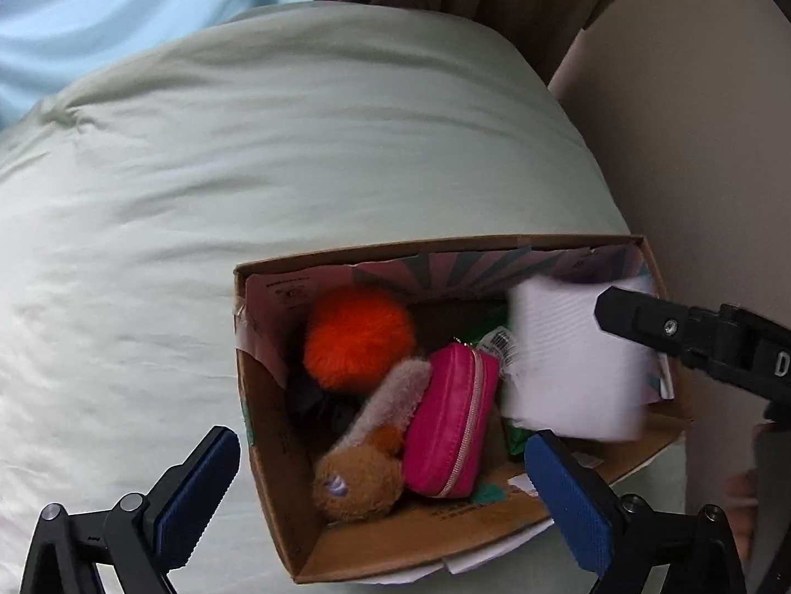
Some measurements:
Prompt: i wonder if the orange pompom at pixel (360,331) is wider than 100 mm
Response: no

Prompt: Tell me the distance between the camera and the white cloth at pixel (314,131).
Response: 315 mm

